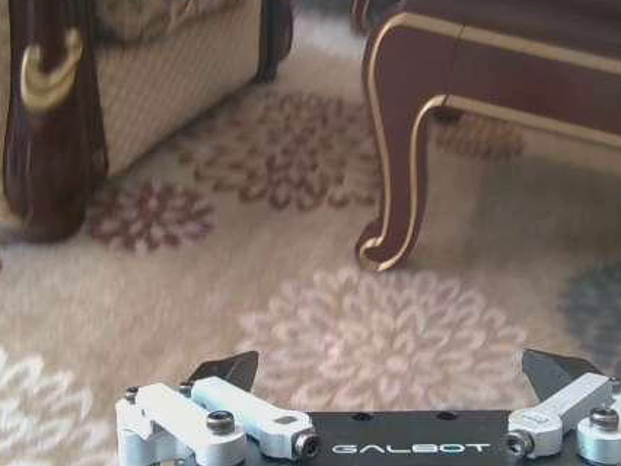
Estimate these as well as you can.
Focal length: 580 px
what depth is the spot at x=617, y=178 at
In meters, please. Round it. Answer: 1.35 meters
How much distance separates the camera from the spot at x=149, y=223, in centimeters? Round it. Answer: 101 centimeters
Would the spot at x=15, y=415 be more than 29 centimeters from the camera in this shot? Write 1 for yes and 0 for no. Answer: 1
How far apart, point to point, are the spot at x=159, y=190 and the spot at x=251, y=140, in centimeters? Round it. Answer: 28 centimeters
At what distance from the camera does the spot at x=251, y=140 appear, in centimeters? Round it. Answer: 131 centimeters
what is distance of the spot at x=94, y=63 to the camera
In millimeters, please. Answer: 887 millimeters
